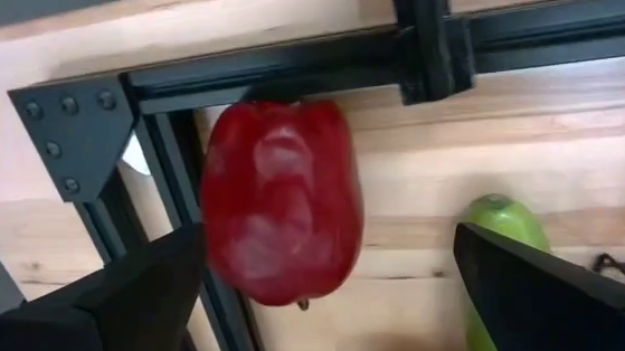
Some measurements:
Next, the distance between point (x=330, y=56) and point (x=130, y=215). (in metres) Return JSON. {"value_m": 0.141}
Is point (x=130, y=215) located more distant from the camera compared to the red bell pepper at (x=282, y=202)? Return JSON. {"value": true}
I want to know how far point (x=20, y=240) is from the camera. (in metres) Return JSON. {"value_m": 0.234}
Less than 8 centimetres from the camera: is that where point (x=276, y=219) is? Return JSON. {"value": false}
